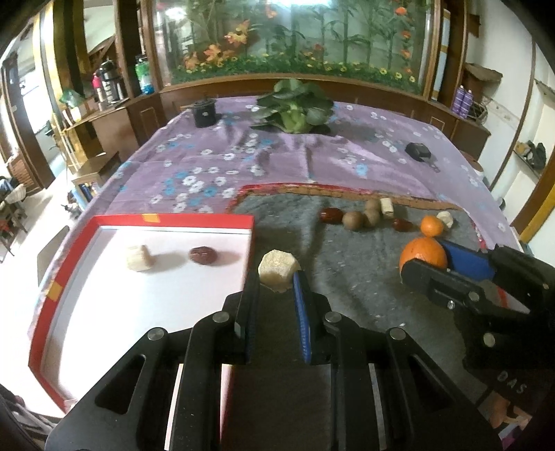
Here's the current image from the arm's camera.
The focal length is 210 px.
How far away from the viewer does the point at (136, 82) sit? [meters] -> Close to 1.002 meters.
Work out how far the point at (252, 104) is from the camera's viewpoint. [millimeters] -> Approximately 562 millimeters.
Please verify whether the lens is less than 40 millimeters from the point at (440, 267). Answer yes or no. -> No.
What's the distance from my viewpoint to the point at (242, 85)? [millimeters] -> Its depth is about 1073 millimeters.
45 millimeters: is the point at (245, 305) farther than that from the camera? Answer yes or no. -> Yes.
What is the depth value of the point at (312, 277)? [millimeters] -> It's roughly 206 millimeters from the lens.
